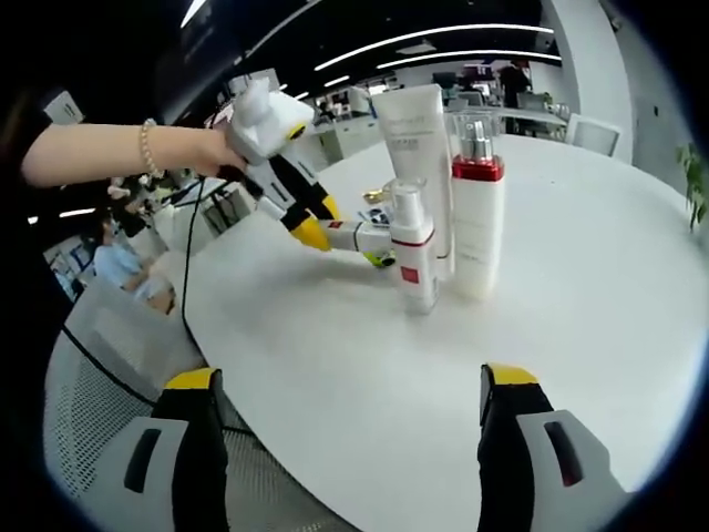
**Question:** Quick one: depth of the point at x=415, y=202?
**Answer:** 15.1 cm

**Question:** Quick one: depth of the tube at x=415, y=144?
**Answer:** 16.4 cm

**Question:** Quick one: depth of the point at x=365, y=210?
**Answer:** 42.7 cm

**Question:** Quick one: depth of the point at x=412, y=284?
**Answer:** 19.0 cm

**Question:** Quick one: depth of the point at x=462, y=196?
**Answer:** 15.2 cm

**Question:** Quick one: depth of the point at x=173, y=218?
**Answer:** 134.1 cm

